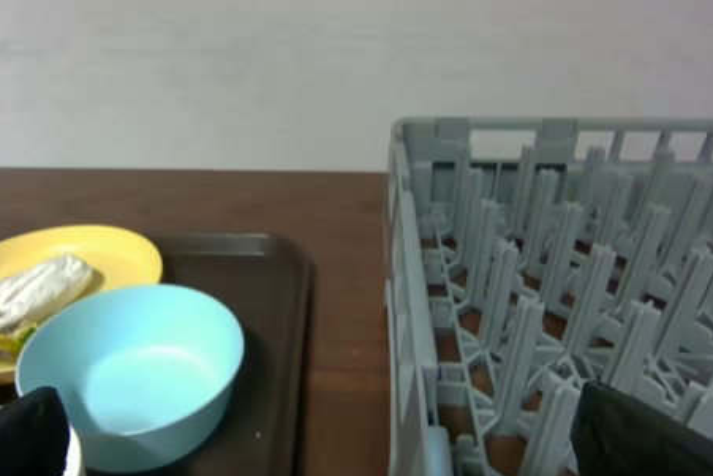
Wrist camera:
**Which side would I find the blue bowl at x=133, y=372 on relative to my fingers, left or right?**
left

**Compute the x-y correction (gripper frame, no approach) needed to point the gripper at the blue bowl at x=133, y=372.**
left by 110 mm / down by 133 mm

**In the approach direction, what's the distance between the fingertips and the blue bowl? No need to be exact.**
around 182 mm

